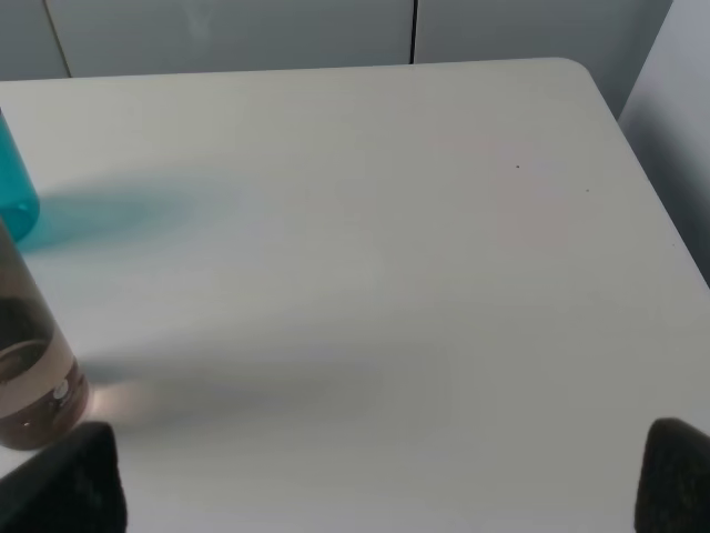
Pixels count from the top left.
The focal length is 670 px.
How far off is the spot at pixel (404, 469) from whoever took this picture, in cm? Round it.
39
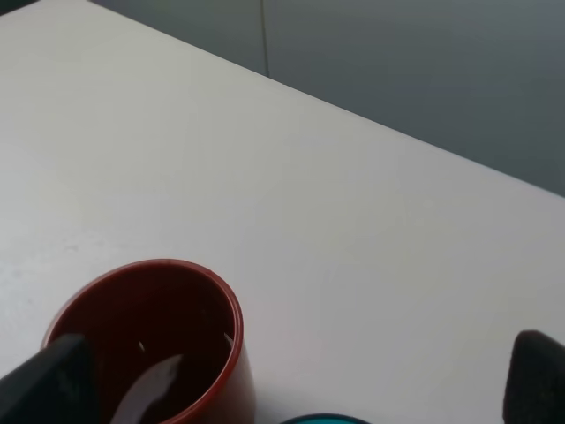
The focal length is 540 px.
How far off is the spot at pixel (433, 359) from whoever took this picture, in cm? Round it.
33
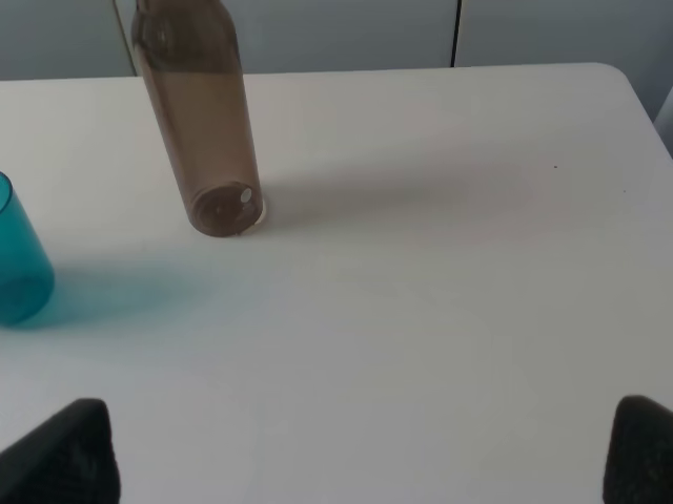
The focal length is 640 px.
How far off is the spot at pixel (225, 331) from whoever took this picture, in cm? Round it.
45
